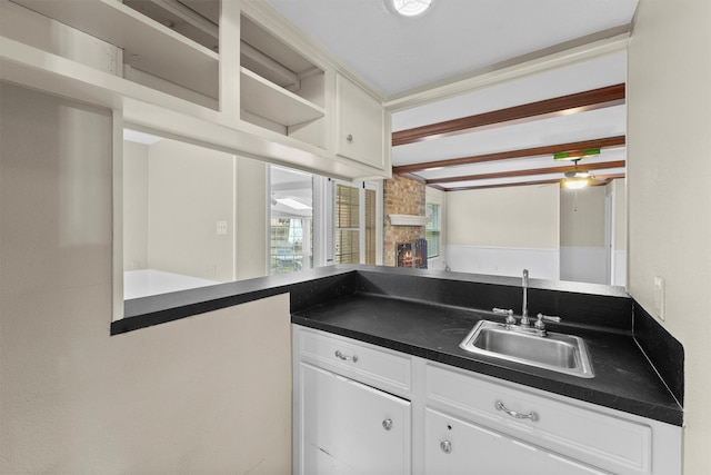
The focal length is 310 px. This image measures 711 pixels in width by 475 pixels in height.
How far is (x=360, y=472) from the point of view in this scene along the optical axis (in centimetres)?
132

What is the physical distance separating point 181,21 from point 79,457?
151 cm

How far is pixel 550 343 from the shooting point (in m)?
1.32

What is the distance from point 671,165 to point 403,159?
367cm

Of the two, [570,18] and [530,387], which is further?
[570,18]

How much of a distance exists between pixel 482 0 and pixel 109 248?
5.25ft

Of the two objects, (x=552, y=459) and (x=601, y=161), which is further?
(x=601, y=161)

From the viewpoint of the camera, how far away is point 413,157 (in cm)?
427

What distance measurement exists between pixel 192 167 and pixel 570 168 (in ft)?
17.9

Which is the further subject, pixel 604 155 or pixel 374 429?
pixel 604 155

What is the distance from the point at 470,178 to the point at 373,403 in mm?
5387

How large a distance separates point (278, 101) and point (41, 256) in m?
1.03

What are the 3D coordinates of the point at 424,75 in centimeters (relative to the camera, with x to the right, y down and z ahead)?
(40, -93, 178)

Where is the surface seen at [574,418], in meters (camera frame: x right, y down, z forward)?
(0.63, 0.52, 0.89)

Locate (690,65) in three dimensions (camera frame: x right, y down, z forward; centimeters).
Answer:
(80, -41, 74)

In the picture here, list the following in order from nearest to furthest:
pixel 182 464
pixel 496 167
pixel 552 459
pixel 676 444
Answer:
pixel 676 444 → pixel 552 459 → pixel 182 464 → pixel 496 167

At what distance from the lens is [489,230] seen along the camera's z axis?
7.08 metres

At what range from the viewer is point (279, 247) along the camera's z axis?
3.54 metres

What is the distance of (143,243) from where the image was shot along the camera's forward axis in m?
3.91

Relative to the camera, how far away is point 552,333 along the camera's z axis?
1.36 metres

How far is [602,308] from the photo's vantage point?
1349 mm

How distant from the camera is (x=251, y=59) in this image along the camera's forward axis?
1454mm

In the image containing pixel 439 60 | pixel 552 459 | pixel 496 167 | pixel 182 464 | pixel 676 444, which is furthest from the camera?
pixel 496 167
